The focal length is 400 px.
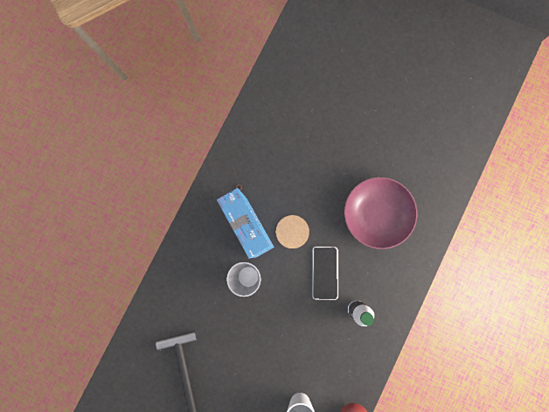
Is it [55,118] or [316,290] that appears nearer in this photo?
[316,290]

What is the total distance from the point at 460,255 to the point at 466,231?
0.107 meters

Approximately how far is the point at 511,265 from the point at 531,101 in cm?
72.1

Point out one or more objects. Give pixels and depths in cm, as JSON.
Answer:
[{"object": "bottle", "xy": [361, 313], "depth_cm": 95.4}, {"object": "coaster", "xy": [292, 232], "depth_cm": 111.6}, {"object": "cup", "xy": [243, 279], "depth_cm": 110.7}, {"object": "phone", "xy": [324, 273], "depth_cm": 109.5}]

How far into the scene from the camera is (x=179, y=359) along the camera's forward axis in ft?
3.508

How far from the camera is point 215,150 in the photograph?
115.7 centimetres

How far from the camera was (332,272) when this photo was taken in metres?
1.094

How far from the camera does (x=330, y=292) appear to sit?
42.84 inches

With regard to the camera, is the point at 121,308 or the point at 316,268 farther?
the point at 121,308

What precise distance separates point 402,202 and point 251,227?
444 millimetres

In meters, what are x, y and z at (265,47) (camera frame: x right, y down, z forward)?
(-0.027, -0.470, 1.187)

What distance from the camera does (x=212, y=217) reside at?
3.725 ft

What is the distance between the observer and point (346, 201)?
1077 mm

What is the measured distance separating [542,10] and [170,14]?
58.70 inches

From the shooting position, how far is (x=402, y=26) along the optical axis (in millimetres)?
1174

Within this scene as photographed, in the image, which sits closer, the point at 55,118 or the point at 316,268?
the point at 316,268

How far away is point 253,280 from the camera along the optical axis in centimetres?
110.6

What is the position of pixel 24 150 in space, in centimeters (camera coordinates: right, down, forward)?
(-114.0, -25.1, 182.4)
